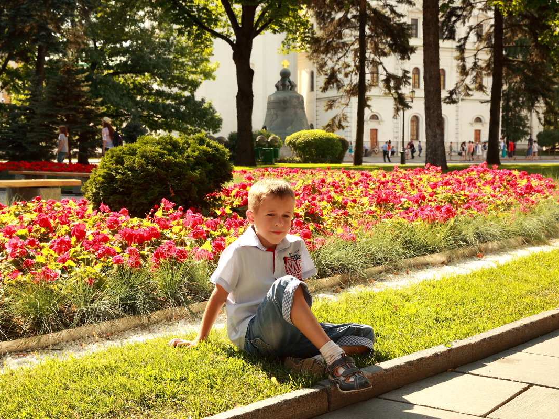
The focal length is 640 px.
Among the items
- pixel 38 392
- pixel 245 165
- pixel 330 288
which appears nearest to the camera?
pixel 38 392

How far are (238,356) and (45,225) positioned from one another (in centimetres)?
355

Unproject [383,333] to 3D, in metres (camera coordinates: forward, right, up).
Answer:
(4.28, 0.69, -0.83)

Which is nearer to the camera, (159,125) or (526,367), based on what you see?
(526,367)

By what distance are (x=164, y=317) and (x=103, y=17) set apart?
32193 millimetres

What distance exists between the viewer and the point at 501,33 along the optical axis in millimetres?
26510

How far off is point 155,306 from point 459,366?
7.56 feet

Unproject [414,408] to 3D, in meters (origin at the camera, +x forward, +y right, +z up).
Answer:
(3.40, 0.72, -1.06)

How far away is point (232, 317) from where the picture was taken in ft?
12.7

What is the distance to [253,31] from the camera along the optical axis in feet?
86.8

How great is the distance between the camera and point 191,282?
17.4 ft

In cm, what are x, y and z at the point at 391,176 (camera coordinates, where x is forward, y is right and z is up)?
(1314, 230, 68)

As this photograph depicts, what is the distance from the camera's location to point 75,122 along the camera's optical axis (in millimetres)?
24810

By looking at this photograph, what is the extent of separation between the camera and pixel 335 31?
98.9 ft

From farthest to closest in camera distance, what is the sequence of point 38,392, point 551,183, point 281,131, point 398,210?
point 281,131
point 551,183
point 398,210
point 38,392

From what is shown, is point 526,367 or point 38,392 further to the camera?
point 526,367

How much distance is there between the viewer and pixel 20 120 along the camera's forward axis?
27.9 m

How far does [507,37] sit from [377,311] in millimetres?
26784

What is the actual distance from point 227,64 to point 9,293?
52.1 metres

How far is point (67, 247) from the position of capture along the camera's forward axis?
540cm

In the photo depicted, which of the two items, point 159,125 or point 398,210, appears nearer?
point 398,210

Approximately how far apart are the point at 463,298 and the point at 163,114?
32.3m

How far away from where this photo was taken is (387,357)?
3.86m
